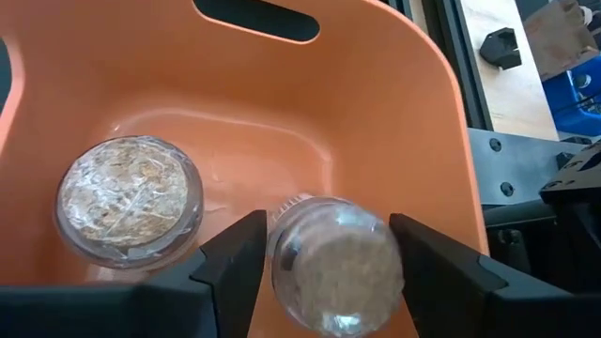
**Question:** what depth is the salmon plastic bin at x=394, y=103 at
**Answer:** 13 cm

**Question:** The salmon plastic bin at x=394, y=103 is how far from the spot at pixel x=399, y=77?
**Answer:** 1 cm

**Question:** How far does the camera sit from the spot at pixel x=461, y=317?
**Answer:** 7 cm

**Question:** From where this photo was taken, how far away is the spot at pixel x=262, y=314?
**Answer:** 14 cm

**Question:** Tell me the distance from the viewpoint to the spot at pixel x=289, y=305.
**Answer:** 8 cm

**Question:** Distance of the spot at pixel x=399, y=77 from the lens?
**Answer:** 12 cm

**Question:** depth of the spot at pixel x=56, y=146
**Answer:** 10 cm

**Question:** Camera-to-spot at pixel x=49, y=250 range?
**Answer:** 10 cm

